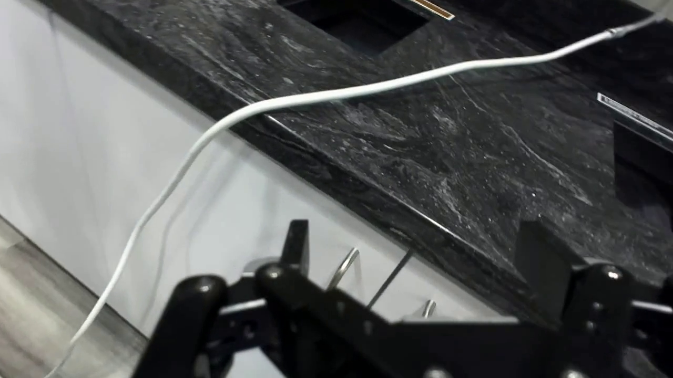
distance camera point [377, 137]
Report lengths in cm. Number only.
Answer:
35.2
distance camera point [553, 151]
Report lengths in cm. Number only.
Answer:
43.6
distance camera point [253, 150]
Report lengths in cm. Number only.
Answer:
37.2
